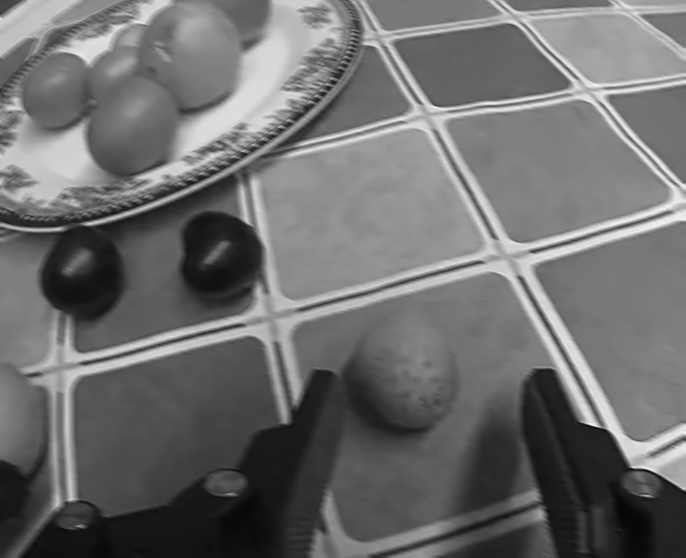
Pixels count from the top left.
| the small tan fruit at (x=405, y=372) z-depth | 0.122 m. |
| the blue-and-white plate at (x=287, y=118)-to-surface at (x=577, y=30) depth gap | 0.044 m. |
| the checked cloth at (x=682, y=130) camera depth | 0.186 m. |
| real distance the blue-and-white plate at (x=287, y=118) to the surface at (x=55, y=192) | 0.104 m. |
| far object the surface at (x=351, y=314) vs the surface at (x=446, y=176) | The surface at (x=446, y=176). |
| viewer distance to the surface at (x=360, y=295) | 0.161 m. |
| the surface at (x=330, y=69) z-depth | 0.215 m. |
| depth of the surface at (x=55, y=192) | 0.199 m. |
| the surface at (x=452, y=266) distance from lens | 0.163 m. |
